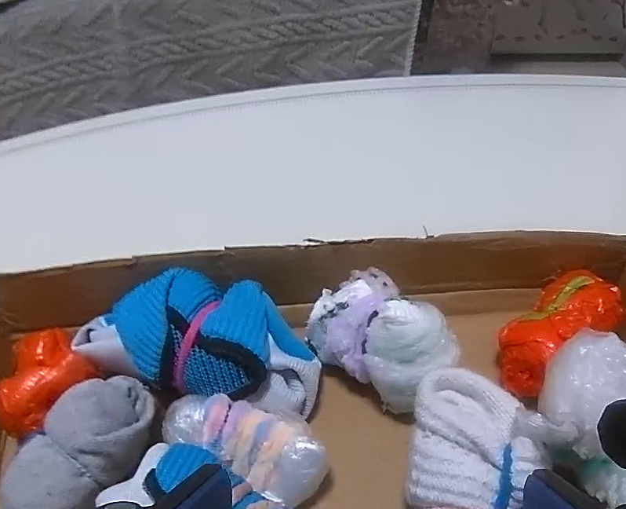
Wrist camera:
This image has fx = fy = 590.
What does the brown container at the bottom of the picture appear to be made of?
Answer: Cardboard
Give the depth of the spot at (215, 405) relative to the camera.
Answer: 21.0 centimetres
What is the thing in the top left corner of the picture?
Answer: It is a grey textile with a cable-knit style pattern.
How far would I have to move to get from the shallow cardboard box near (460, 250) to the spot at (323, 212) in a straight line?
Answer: 10.3 centimetres
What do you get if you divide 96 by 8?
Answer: Dividing 96 by 8 gives 12.
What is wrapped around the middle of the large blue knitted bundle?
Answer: A pink band
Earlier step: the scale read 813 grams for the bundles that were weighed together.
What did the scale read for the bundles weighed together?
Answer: 813 grams
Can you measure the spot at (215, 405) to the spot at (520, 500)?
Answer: 11.3 centimetres
